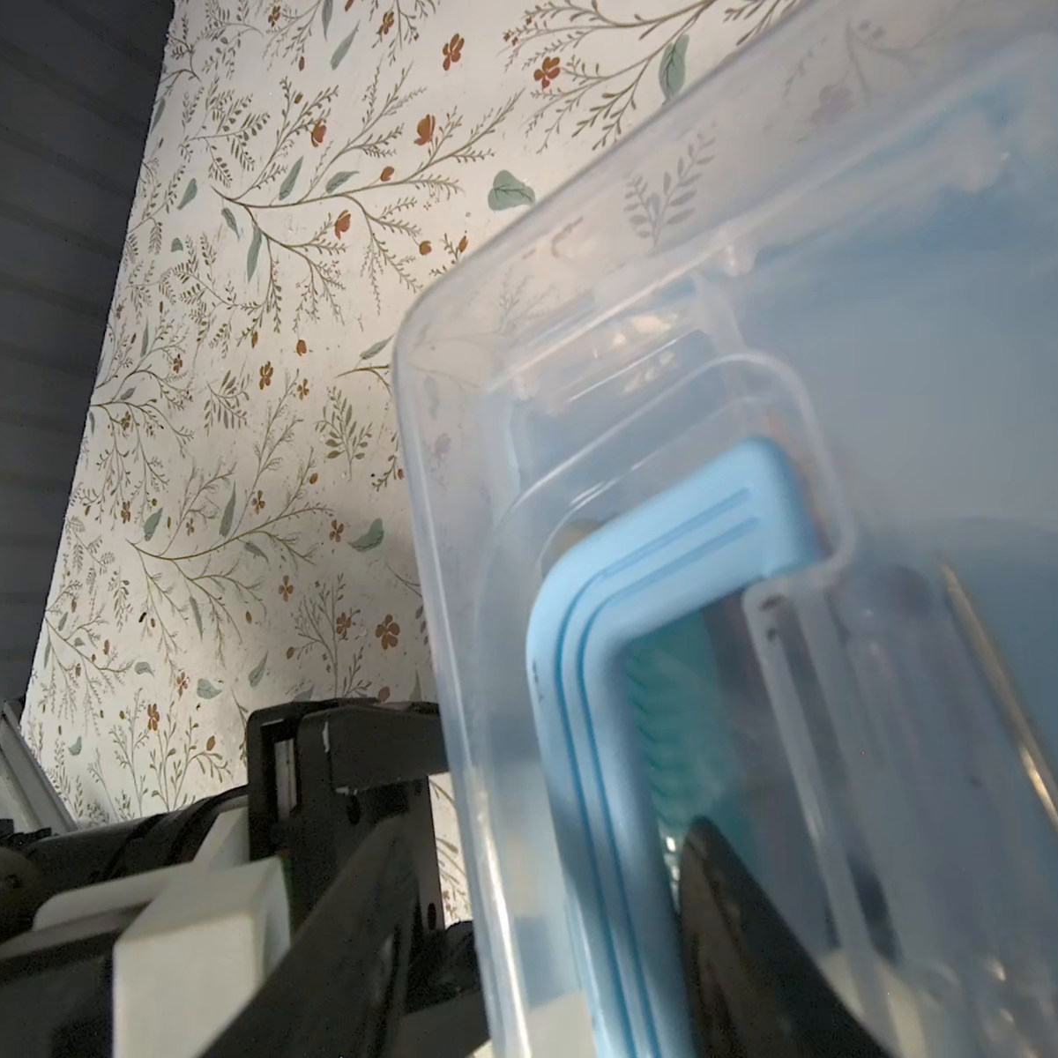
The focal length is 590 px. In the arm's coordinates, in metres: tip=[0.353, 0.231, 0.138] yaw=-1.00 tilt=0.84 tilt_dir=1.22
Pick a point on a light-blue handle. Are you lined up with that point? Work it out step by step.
Light-blue handle: at (721, 531)
Going straight down, the gripper lands at: (754, 730)
Gap right in the image ≈ 0.026 m (as if seen from straight overhead; perspective puts the point's pixel left of the landing spot)
Gap up in the image ≈ 0.048 m
Image right, in the arm's axes = (cos(yaw), sin(yaw)) = (cos(-1.00), sin(-1.00)) = (0.540, -0.841)
Image up, in the arm's axes = (-sin(yaw), cos(yaw)) = (0.841, 0.540)
Move = gap right × image right + gap up × image up = 0.026 × (0.540, -0.841) + 0.048 × (0.841, 0.540) = (0.054, 0.004) m
New position = tip + move = (0.353, 0.231) + (0.054, 0.004) = (0.407, 0.235) m
Length of the move = √(0.054² + 0.004²) = 0.054 m
Lined up (within 0.02 m)? 0.054 ≥ 0.02, so no
